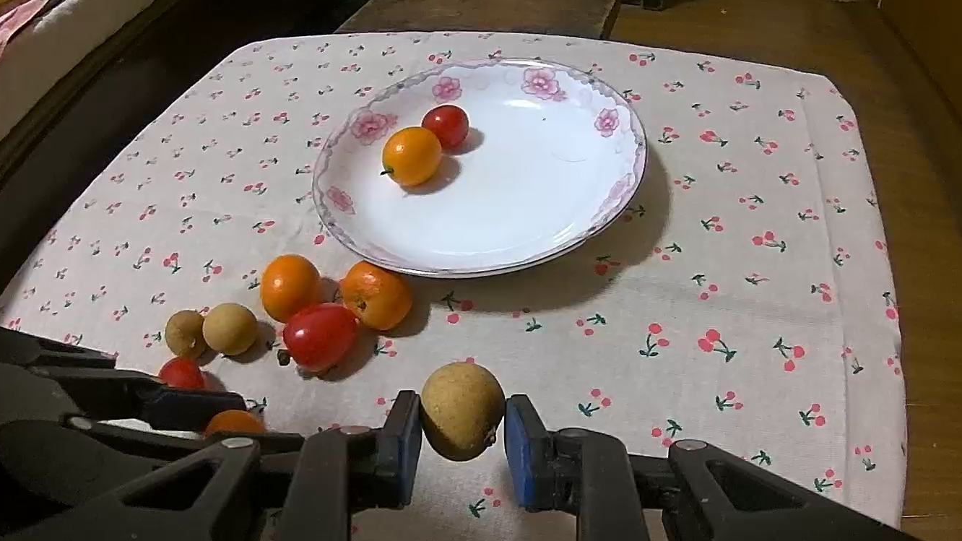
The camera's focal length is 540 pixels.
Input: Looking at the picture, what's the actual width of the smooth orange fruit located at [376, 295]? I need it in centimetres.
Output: ~3.4 centimetres
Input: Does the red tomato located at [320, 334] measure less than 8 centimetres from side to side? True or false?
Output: true
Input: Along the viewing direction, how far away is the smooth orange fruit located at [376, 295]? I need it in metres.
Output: ~0.246 metres
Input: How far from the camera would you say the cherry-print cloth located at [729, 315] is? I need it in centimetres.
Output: ~23.3 centimetres
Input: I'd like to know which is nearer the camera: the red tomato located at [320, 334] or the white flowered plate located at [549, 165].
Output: the red tomato
